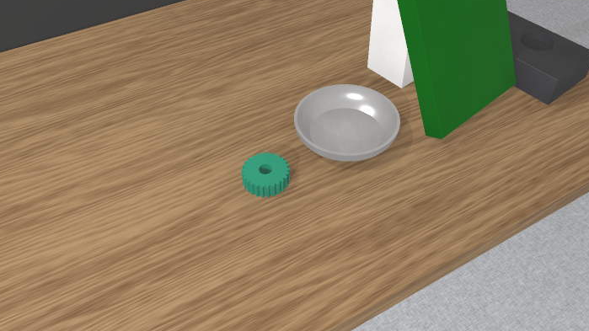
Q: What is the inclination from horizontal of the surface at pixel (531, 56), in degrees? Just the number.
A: 0
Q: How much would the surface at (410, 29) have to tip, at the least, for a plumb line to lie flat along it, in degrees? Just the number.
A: 0
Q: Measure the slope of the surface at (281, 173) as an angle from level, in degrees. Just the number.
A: 1
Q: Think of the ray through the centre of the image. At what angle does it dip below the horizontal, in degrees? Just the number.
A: 47
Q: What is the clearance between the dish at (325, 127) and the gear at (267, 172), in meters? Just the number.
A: 0.03
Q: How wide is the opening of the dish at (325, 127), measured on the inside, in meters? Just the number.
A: 0.12
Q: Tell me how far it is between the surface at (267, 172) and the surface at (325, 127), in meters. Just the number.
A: 0.10
